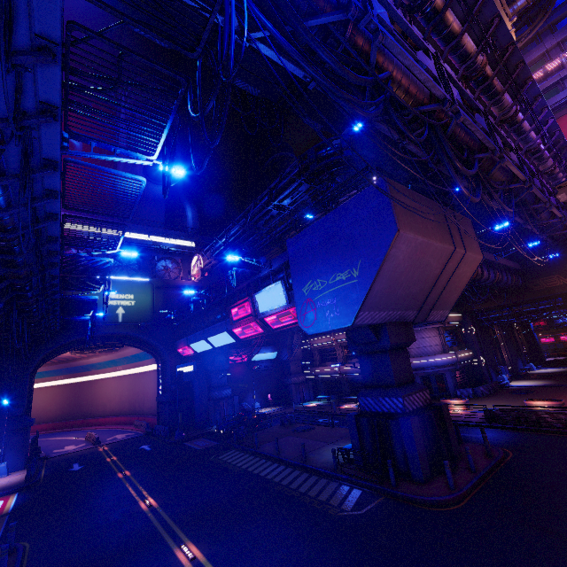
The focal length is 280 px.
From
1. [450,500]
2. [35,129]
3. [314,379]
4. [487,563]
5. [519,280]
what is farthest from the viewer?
[314,379]

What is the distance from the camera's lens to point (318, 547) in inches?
384

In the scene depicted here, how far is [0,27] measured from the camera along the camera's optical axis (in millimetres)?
3834

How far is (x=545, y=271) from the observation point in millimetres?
29938

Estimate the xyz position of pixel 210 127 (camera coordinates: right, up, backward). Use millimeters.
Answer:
(-18305, 39161, -71000)

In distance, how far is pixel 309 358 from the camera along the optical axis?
152 ft

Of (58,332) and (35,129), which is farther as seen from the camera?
(58,332)

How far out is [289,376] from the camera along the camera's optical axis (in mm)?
43125

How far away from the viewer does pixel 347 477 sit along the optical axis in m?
14.6

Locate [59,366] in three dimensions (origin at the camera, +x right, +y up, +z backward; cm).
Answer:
(-3972, -1471, -5034)

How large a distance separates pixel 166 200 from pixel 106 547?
56.7 meters

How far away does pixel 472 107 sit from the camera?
13.1 meters

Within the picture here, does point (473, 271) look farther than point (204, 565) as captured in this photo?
Yes

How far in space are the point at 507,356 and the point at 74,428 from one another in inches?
2754

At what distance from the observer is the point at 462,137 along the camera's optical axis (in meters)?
12.3

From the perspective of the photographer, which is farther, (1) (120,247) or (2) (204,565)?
(1) (120,247)

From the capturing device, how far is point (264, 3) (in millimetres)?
6035

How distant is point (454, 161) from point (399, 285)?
604 centimetres

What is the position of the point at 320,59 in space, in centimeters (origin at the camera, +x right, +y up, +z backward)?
(105, 637, -808)

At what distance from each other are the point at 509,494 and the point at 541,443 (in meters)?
7.20

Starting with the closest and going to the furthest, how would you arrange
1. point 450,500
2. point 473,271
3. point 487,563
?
point 487,563
point 450,500
point 473,271

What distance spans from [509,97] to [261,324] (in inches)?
778

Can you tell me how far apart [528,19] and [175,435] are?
66345 mm
